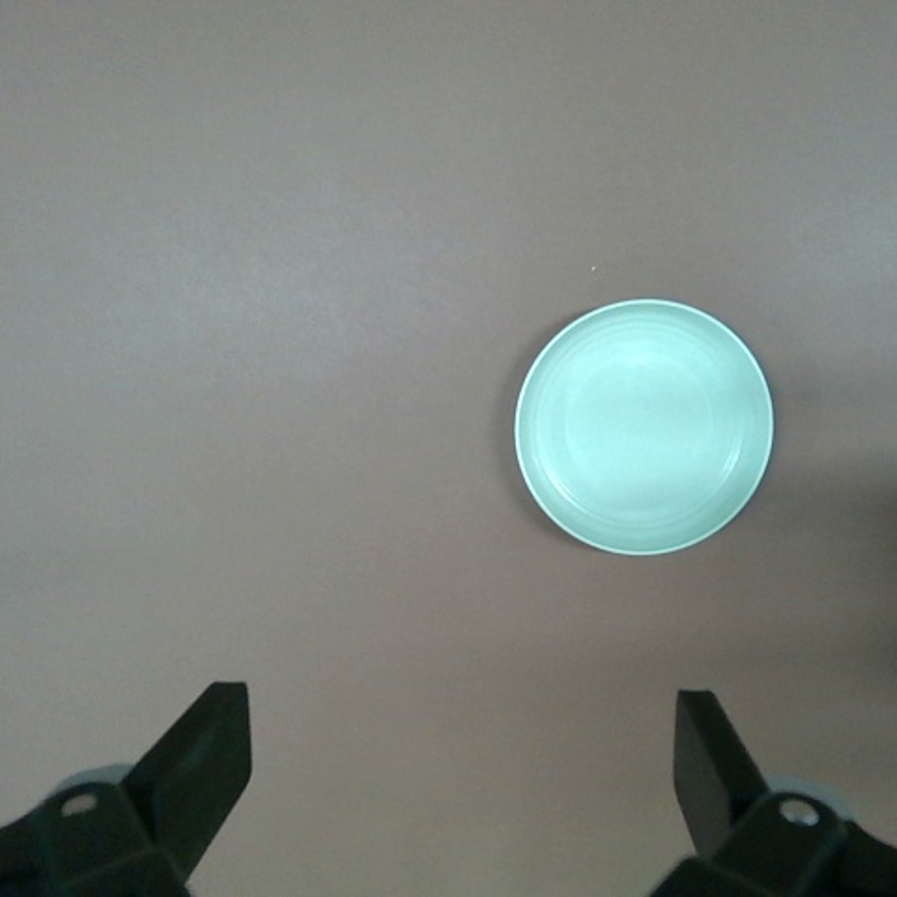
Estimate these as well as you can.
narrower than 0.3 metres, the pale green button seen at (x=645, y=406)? Yes
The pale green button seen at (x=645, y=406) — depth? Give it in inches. 21.0
